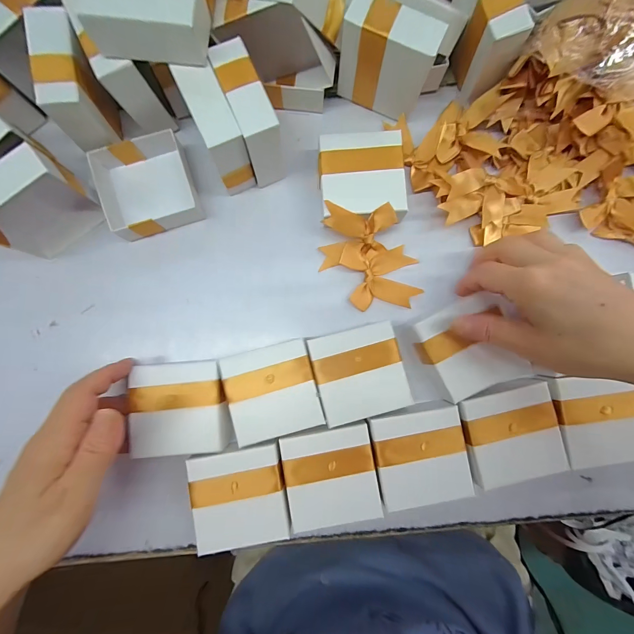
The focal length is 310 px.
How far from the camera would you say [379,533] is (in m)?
0.26

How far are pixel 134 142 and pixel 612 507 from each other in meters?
0.51

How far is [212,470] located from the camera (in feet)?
0.78

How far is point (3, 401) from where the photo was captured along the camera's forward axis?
0.43 meters

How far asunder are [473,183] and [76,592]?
78.5 cm

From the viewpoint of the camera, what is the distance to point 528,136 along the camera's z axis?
0.27 metres

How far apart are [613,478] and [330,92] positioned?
1.378 feet

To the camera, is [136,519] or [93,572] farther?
[93,572]

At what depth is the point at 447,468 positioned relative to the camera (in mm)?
244

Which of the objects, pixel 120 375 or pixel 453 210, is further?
pixel 453 210

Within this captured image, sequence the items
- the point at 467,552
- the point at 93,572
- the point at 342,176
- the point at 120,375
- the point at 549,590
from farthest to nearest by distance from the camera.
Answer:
1. the point at 549,590
2. the point at 93,572
3. the point at 467,552
4. the point at 342,176
5. the point at 120,375

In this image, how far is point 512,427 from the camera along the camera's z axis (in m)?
0.24

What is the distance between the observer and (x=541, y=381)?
25.1 cm

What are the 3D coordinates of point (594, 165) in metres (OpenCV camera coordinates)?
(0.232, -0.127, 0.262)

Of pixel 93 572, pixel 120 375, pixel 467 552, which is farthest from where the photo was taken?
pixel 93 572

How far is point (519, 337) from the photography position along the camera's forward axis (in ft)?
0.66

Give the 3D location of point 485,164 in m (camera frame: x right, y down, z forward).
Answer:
(0.154, -0.139, 0.285)

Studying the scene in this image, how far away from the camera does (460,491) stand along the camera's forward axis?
0.792 ft

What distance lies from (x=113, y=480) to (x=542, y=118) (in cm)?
47.7

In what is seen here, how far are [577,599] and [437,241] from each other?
145.0 centimetres

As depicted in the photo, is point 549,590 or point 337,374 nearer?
point 337,374

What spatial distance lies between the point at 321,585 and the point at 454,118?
441 millimetres

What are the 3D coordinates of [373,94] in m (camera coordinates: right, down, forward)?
(0.048, -0.191, 0.269)
